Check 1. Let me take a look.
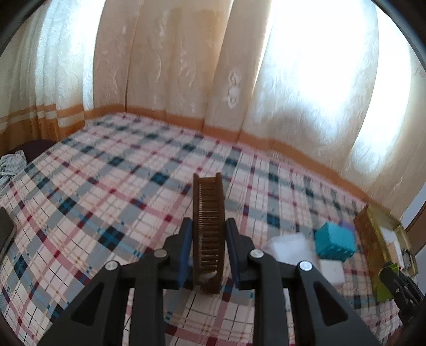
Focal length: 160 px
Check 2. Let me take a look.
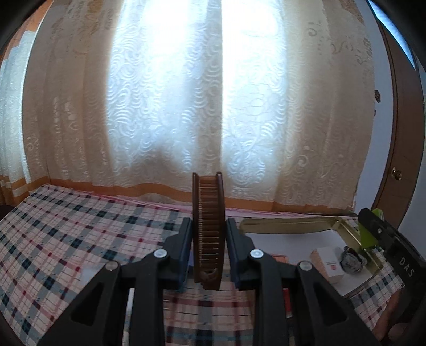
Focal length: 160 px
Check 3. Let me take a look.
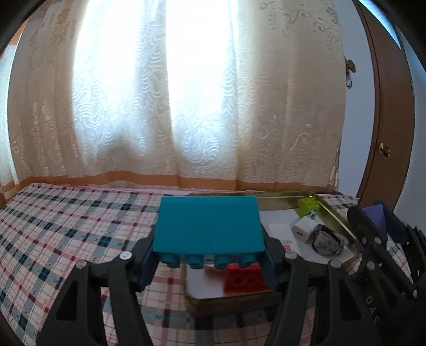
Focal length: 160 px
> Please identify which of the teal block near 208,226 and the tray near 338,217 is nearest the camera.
the teal block
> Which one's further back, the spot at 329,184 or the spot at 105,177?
the spot at 329,184
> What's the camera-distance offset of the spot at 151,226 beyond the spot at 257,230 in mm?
about 185 mm
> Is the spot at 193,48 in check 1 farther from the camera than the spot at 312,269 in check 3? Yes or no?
yes
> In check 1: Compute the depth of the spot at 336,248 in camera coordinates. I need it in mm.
about 149 mm
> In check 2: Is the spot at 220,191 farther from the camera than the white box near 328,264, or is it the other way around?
the white box near 328,264
